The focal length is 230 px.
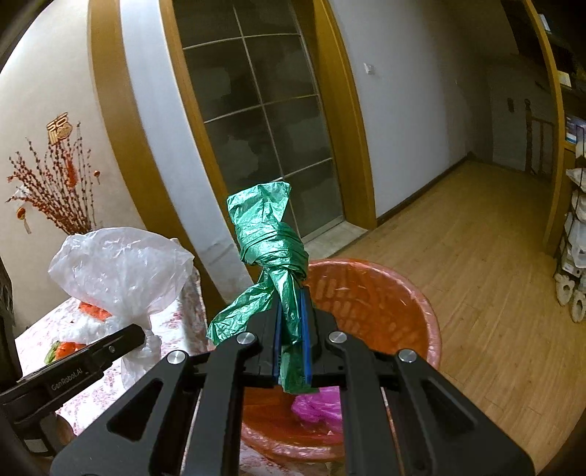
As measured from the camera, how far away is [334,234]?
5.872 feet

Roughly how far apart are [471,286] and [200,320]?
1.347 m

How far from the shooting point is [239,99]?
115.1 centimetres

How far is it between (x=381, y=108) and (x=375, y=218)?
2.810 ft

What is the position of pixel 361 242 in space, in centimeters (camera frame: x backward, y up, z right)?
(-162.7, -3.4, 50.9)

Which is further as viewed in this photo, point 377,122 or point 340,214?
point 340,214

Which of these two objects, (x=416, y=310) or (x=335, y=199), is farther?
(x=335, y=199)

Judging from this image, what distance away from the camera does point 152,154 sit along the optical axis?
0.780 meters

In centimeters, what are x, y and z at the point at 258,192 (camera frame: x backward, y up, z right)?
(-15.4, 3.2, -2.4)

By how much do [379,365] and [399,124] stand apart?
1952 millimetres

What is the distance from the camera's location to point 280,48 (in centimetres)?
112.7

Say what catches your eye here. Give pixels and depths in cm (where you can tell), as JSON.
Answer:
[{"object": "clear bag", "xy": [121, 271]}, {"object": "glass door", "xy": [256, 110]}, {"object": "orange waste basket", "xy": [399, 308], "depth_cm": 27.9}, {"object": "knotted green plastic bag", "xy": [269, 242], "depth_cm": 13.2}, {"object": "pink bag", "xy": [319, 406]}]

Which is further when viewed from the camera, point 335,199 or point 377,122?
point 335,199

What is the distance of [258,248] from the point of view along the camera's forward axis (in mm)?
132

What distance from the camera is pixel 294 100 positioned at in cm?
133.3

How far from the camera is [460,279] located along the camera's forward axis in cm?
105.0

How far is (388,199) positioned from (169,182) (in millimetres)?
1578

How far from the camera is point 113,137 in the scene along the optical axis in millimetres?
653
